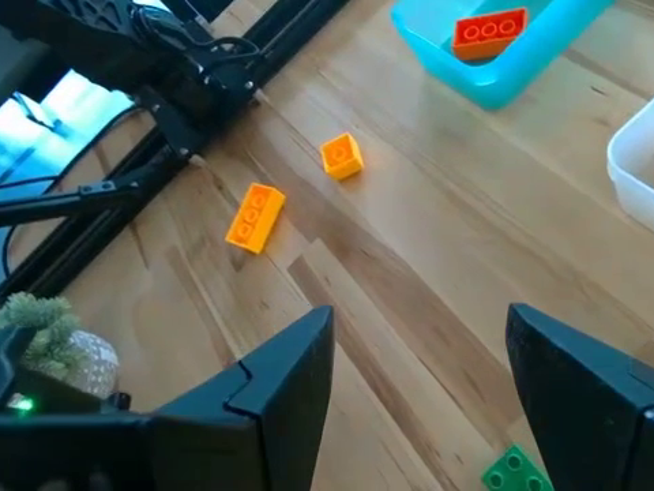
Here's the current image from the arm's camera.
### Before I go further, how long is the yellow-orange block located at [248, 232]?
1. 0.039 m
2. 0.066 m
2. 0.066 m

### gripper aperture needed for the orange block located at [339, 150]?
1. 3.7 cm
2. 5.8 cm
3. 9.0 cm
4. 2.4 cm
1. 3.7 cm

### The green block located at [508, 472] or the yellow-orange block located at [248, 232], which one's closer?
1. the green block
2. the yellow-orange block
1. the green block

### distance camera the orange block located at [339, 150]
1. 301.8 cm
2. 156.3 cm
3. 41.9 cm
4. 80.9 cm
3. 41.9 cm

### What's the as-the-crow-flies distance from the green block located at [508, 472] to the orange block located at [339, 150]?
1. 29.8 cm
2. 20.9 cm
1. 29.8 cm

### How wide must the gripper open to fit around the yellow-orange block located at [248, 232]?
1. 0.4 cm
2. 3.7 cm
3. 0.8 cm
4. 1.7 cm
2. 3.7 cm

